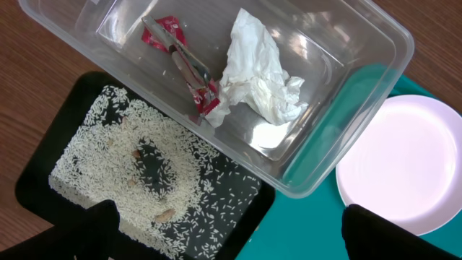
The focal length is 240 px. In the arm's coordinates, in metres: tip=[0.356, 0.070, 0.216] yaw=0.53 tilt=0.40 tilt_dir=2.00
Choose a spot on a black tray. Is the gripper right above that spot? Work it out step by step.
Black tray: pixel (39, 198)
Where the gripper would land: (224, 147)
Offset right in the image ≈ -0.236 m
Offset up in the image ≈ -0.067 m
Image right, in the arm's axes = (cos(yaw), sin(yaw)) = (cos(0.53), sin(0.53)) = (0.863, 0.506)
Image up, in the arm's axes = (-sin(yaw), cos(yaw)) = (-0.506, 0.863)
Move = offset right × image right + offset up × image up = -0.236 × (0.863, 0.506) + (-0.067) × (-0.506, 0.863) = (-0.170, -0.177) m
Target = tip + move = (0.356, 0.070) + (-0.170, -0.177) = (0.186, -0.107) m
Length of the move = √((-0.170)² + (-0.177)²) = 0.245 m
Lined up (within 0.02 m)? 0.245 ≥ 0.02, so no
